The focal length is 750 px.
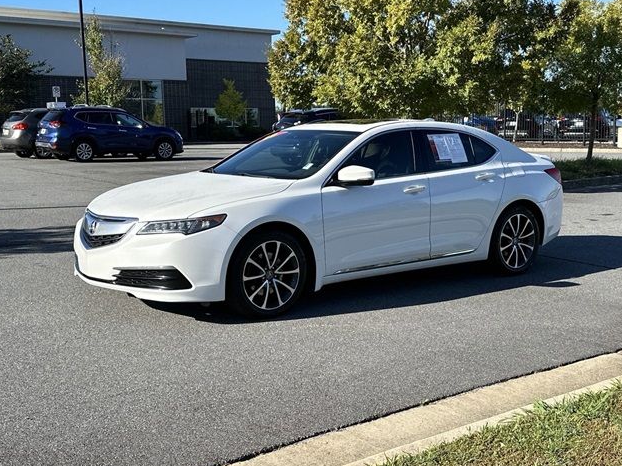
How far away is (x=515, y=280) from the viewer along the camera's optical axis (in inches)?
286

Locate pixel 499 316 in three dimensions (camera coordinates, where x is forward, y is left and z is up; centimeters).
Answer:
(597, -150, -66)

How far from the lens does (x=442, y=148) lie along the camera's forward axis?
702 centimetres

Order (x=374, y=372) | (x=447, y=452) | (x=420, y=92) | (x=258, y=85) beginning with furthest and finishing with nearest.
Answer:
1. (x=258, y=85)
2. (x=420, y=92)
3. (x=374, y=372)
4. (x=447, y=452)

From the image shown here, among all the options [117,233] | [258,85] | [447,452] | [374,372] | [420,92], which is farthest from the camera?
[258,85]

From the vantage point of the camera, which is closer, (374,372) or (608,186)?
(374,372)

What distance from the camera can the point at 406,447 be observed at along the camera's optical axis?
3544 millimetres

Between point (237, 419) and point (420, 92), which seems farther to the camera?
point (420, 92)

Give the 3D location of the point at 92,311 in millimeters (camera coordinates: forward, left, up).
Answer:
(5902, 1719, -617)

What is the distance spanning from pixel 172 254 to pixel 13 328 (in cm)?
129

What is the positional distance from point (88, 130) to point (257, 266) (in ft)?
60.1

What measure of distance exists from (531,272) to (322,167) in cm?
275

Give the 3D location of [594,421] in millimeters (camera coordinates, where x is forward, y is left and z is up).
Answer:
(3736, -1409, -937)

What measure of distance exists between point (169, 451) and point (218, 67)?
5106 centimetres

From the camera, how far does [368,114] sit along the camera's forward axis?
14.9m

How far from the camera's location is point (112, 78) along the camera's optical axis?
39.2 meters

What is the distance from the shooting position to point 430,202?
261 inches

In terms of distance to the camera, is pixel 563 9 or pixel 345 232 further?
pixel 563 9

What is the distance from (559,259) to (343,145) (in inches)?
128

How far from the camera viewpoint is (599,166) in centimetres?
1796

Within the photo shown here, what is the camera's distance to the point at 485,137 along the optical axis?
7411mm

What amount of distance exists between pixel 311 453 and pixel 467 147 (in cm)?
436

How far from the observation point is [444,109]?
14.8 m
